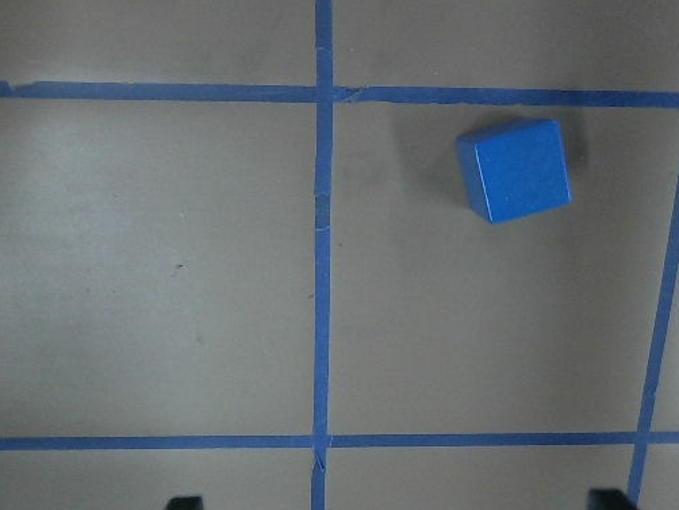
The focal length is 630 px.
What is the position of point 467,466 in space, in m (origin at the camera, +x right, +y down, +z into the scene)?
(0.095, 0.156, 0.459)

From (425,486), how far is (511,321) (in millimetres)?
141

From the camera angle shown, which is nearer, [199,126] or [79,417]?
[199,126]

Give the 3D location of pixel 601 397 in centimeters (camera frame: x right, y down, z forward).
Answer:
(19.0, 10.3, 45.0)

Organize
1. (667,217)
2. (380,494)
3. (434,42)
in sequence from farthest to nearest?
(380,494) > (667,217) > (434,42)

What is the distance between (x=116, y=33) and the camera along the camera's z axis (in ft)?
1.243

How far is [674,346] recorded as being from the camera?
1.454 feet

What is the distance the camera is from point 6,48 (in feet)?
1.240

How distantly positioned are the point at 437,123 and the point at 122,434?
30.3 centimetres

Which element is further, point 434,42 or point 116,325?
point 116,325

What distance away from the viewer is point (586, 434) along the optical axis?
0.457 meters

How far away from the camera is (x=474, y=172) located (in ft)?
1.220

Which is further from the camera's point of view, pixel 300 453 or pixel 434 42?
pixel 300 453

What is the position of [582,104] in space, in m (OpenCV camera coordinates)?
(0.153, -0.095, 0.400)

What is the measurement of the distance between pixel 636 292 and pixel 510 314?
0.088 meters

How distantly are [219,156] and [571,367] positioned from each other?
11.12 inches

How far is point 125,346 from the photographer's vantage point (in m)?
0.426

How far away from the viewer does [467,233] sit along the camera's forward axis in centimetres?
41.7

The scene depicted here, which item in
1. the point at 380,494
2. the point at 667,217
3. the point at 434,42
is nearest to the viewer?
the point at 434,42

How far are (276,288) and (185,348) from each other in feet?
0.247

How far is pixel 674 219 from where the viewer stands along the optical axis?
421mm

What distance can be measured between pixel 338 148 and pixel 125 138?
132 millimetres

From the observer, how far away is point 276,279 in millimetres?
419
